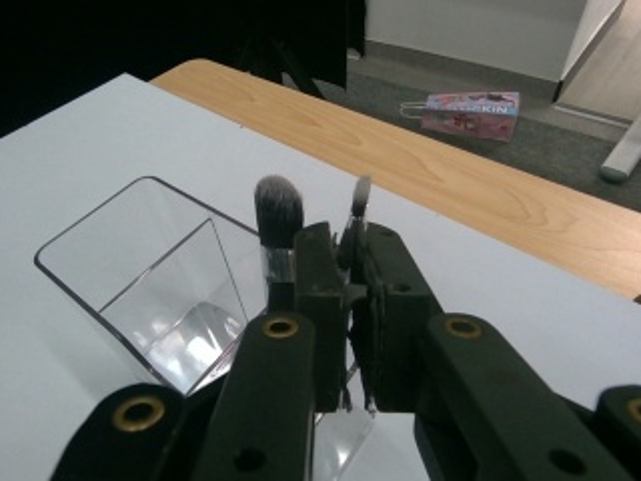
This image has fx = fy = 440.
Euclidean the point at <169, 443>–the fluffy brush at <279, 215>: 0.101 m.
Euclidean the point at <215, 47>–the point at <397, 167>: 1.063 m.
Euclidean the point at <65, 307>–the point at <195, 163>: 0.155 m.
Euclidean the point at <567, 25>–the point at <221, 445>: 1.654 m.
